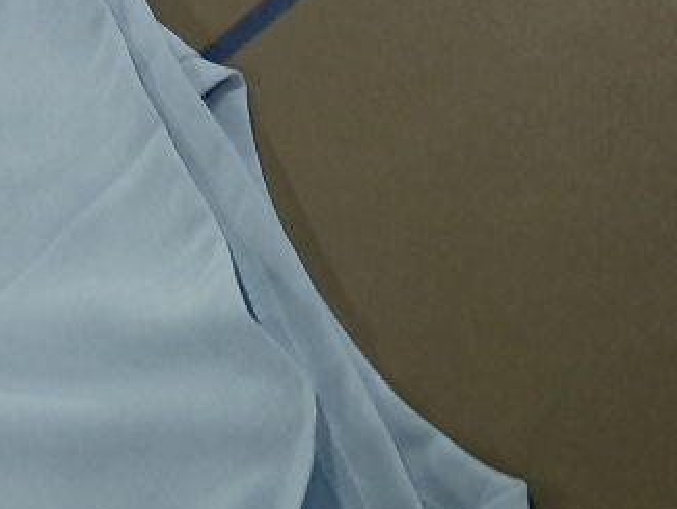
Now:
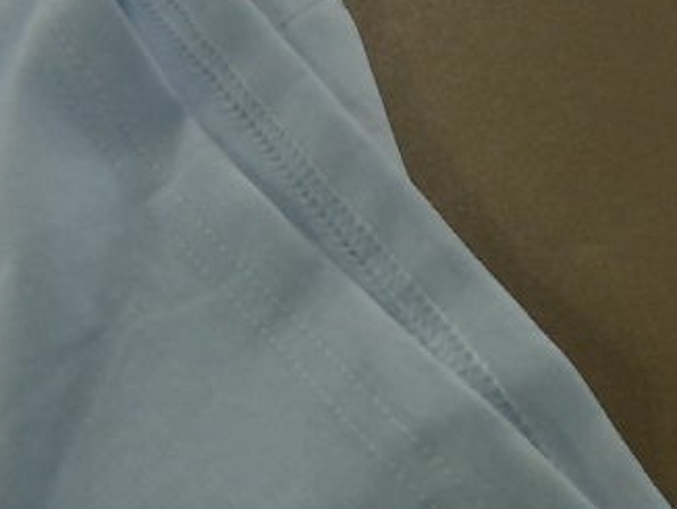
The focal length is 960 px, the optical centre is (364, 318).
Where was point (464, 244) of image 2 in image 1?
out of view
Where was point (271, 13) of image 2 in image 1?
out of view
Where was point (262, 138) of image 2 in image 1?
out of view
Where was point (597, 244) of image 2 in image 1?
out of view
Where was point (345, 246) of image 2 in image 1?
out of view
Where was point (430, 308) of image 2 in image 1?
out of view
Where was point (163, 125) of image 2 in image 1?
out of view
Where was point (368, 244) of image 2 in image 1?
out of view
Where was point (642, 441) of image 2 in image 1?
out of view
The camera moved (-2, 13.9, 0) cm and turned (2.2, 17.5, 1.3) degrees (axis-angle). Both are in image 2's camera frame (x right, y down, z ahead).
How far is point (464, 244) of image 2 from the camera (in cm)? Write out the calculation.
Match in image 1: out of view, so can't triangulate
Depth by eye ≈ 19.0 cm
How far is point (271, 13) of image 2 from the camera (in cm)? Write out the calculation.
Match in image 1: out of view, so can't triangulate
Depth by eye ≈ 21.6 cm
